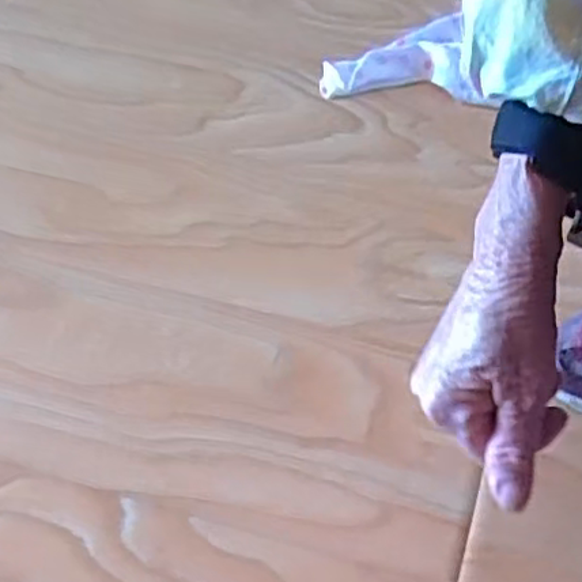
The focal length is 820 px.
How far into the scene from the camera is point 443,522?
0.473 metres

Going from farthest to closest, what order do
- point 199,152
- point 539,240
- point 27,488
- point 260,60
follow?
point 260,60 > point 199,152 > point 27,488 > point 539,240

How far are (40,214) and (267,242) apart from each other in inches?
7.53

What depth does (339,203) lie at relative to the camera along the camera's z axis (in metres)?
0.684

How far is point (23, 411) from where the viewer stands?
0.548 meters

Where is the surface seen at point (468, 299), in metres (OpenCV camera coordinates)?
(0.085, 0.005, 0.384)

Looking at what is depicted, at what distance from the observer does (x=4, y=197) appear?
709 millimetres

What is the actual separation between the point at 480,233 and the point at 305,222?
295 millimetres

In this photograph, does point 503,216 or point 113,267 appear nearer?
point 503,216

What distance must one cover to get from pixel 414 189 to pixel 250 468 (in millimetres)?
304

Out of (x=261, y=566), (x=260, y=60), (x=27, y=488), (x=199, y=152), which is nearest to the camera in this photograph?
(x=261, y=566)

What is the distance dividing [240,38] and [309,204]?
0.289 meters

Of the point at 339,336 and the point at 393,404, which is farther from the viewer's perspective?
the point at 339,336

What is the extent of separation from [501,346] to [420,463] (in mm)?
160

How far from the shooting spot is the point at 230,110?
0.794m

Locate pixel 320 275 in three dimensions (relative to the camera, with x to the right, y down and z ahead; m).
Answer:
(0.024, -0.011, 0.632)

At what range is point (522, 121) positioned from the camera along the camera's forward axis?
35.5 centimetres

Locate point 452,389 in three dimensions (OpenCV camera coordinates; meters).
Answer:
(0.075, 0.046, 0.374)

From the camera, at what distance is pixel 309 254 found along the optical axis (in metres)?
0.649

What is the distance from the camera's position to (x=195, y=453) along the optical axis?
1.701 ft

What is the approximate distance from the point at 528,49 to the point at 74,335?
0.392 metres

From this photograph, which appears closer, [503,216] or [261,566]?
[503,216]

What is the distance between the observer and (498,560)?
454mm
